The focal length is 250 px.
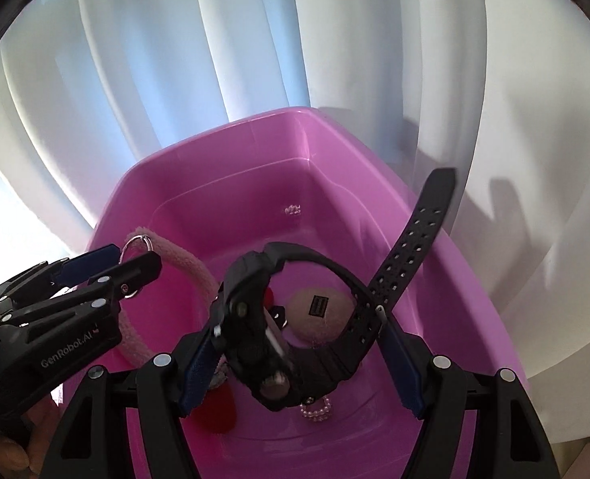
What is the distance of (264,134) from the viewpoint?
0.908 ft

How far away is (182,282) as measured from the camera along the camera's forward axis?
1.019 ft

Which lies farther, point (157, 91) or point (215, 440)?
point (157, 91)

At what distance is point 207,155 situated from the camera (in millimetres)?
277

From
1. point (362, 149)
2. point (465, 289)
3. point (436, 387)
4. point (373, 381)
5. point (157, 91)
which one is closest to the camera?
point (436, 387)

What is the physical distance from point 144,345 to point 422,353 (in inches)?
7.54

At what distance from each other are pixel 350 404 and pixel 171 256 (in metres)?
0.246

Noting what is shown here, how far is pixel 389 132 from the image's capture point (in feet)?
1.029

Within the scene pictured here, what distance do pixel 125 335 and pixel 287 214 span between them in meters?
0.266

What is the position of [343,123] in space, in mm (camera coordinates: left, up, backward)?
(-62, 150, -290)

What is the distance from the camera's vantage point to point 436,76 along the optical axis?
0.140 m

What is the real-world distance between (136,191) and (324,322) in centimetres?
26.6

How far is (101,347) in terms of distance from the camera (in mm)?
67

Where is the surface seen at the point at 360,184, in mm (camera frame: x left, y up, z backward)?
(-52, 44, -189)

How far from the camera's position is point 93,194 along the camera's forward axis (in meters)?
0.270

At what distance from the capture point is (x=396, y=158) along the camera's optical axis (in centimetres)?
34.6

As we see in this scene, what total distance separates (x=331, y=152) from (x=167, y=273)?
0.238m

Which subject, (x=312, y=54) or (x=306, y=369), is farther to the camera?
(x=312, y=54)

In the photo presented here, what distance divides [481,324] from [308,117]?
0.822 feet

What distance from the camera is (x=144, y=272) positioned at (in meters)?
0.128

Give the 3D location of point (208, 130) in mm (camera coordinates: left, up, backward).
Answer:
(104, 132, -267)

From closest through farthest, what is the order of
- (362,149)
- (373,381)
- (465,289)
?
(465,289), (362,149), (373,381)

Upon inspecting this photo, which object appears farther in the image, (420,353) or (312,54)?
(312,54)
